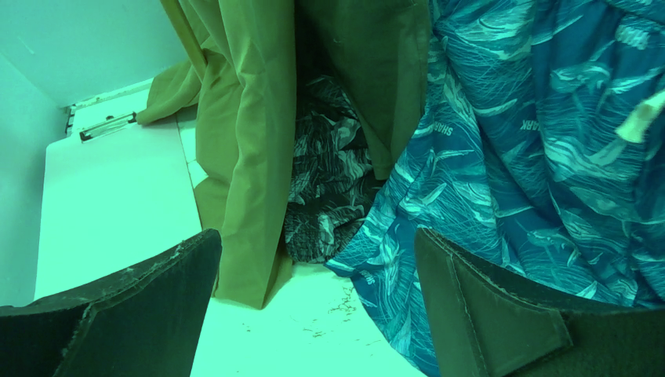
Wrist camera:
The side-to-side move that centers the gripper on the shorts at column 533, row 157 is 0.195 m to the right.
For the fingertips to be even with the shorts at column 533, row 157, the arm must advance 0.146 m.
